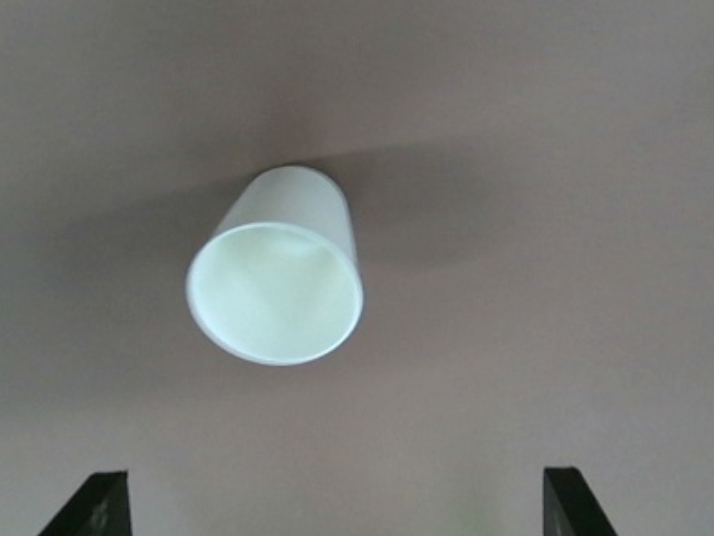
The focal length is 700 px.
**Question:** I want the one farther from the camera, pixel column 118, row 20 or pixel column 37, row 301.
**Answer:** Pixel column 37, row 301

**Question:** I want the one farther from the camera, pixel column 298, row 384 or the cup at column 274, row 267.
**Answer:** Pixel column 298, row 384

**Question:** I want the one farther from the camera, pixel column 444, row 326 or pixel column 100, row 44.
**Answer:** Pixel column 444, row 326

